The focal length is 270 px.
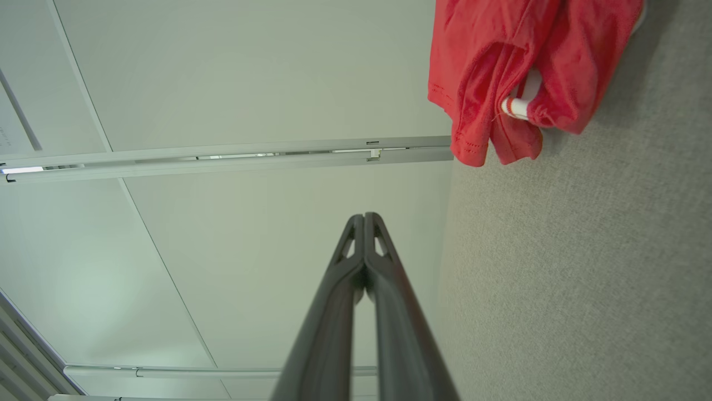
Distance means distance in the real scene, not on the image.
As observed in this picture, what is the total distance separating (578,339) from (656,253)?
7.5 centimetres

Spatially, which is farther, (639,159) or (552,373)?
(552,373)

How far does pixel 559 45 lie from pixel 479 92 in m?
0.044

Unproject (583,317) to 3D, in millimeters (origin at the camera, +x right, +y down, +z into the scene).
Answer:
(133, 68, 154)

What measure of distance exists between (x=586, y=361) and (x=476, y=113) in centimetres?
16.0

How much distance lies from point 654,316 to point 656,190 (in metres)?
0.058

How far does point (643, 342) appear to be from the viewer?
122 millimetres

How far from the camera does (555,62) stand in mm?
113

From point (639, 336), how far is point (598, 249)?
4.3cm

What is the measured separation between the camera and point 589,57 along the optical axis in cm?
10.7

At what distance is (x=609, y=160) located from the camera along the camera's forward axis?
0.131 m

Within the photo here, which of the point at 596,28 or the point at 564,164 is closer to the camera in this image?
the point at 596,28

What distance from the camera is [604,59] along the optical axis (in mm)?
108

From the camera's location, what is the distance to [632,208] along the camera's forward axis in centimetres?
12.2

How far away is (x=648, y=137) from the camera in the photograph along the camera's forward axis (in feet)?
0.368

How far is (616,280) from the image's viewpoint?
0.133 metres

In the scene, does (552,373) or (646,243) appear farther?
(552,373)

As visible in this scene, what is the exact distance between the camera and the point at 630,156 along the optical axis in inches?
4.75

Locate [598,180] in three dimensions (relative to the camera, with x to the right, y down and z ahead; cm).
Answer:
(12.7, -1.0, 13.8)

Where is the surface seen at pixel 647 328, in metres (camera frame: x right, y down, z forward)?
(0.137, 0.060, 0.120)
